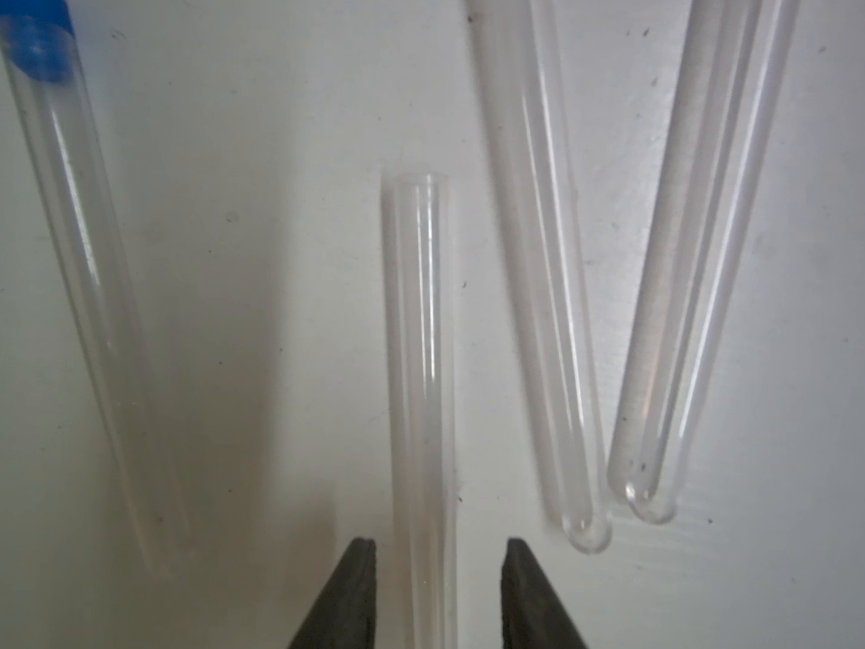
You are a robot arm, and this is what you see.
Question: If you slide a sheet of paper down over the printed photo from its top edge, which of the slender tube at (418,276) or the test tube at (28,12) gets hidden first?
(A) the test tube (B) the slender tube
Answer: A

Question: After a pan to centre the test tube at (28,12) that stops halfway, on which side of centre does the test tube at (28,12) remain, left or right?
(A) left (B) right
Answer: A

Question: Which side of the slender tube at (418,276) is the test tube at (28,12) on, left or right?
(A) right (B) left
Answer: B

Question: In pixel coordinates where y counts downward from the top row, which of the slender tube at (418,276) or the test tube at (28,12) has the smaller y value?
(A) the slender tube (B) the test tube
Answer: B

